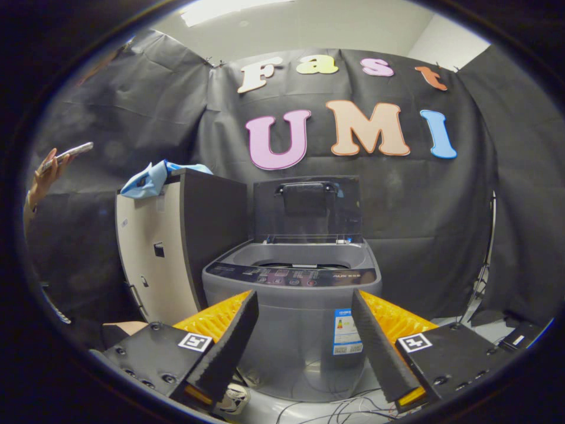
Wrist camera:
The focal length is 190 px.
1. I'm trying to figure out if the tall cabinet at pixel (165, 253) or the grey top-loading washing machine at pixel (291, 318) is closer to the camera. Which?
The grey top-loading washing machine is closer.
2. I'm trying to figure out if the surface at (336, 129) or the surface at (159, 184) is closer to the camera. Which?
The surface at (159, 184) is closer.
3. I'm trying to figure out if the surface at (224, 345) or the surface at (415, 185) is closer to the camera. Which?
The surface at (224, 345) is closer.
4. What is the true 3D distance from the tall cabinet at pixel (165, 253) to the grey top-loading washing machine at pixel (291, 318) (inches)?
Roughly 11.8 inches.
